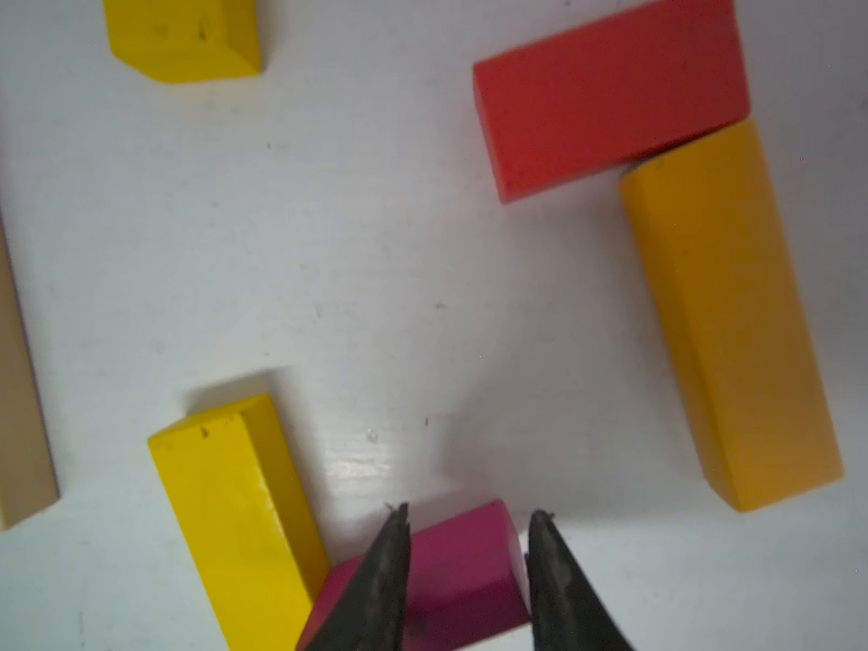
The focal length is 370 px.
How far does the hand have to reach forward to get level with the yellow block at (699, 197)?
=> 30 mm
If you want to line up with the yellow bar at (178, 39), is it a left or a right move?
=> left
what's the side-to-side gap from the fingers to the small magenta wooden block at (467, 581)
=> left 3 mm
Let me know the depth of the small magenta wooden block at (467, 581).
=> 87 mm
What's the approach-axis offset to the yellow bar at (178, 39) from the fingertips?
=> 42 mm
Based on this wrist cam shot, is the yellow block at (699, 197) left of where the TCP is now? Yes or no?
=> no
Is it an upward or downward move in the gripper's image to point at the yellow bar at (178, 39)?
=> up
